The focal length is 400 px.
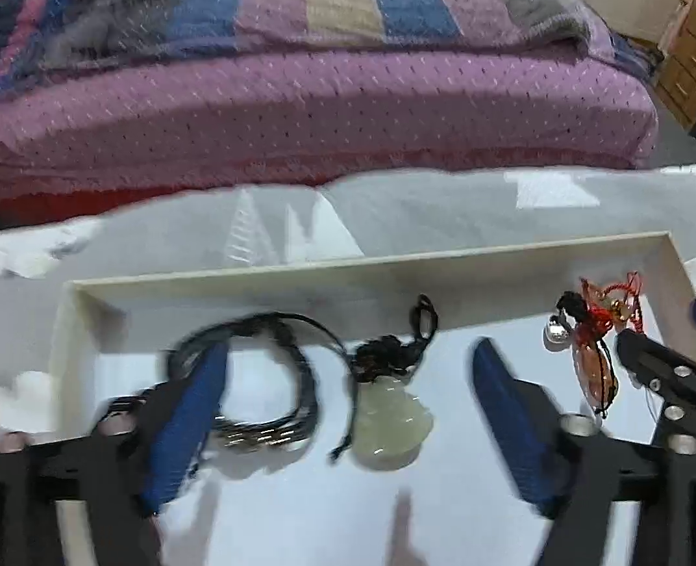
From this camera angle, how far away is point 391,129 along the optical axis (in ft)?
2.62

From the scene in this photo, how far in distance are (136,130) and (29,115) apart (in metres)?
0.32

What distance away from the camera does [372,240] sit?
20.7 cm

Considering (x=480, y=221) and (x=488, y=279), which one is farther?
(x=480, y=221)

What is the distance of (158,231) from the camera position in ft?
0.68

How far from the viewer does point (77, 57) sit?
2.257 ft

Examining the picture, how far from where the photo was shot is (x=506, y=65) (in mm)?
728

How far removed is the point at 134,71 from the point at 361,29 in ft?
1.65

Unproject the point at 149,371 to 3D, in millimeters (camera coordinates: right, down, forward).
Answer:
(-94, 44, 172)

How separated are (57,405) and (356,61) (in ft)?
2.55

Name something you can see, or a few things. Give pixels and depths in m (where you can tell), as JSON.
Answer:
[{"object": "purple striped blanket", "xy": [282, 44], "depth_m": 0.706}, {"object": "black cord bracelet", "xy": [276, 388]}, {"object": "white tray", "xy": [360, 271], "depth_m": 0.170}, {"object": "red jewelry", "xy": [597, 323], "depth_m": 0.177}]

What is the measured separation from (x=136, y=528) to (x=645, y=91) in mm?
1207

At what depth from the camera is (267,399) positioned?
0.558 feet

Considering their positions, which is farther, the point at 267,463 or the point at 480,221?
the point at 480,221

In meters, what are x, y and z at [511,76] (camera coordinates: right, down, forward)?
(0.356, -0.435, 0.727)

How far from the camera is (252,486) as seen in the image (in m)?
0.15

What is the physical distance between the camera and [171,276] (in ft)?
0.53

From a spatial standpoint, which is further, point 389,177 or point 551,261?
point 389,177
